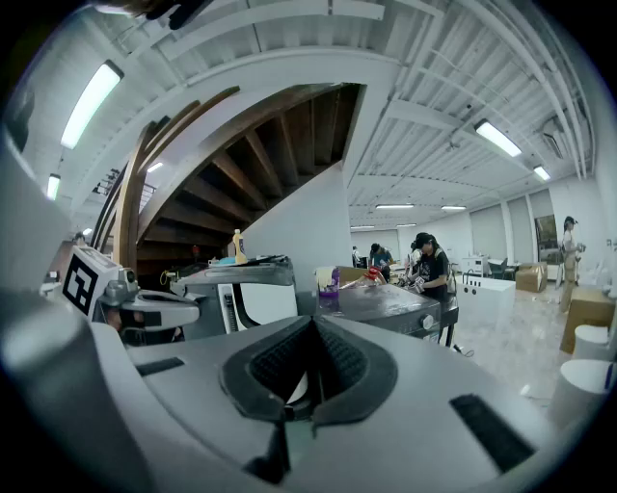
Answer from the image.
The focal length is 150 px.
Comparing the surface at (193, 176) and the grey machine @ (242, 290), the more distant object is the surface at (193, 176).
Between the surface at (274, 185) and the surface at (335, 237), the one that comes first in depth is the surface at (274, 185).
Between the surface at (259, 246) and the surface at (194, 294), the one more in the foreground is the surface at (194, 294).
